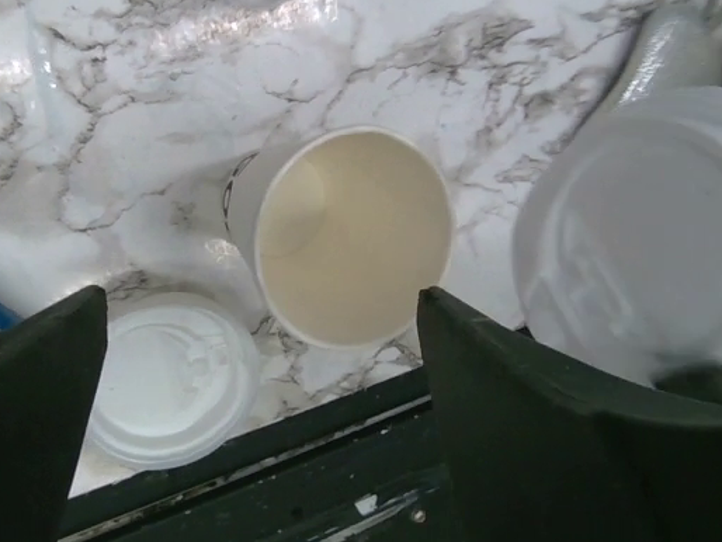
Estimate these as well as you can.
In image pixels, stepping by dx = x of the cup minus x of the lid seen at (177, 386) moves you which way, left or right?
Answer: right
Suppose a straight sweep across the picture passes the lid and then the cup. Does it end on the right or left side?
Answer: right
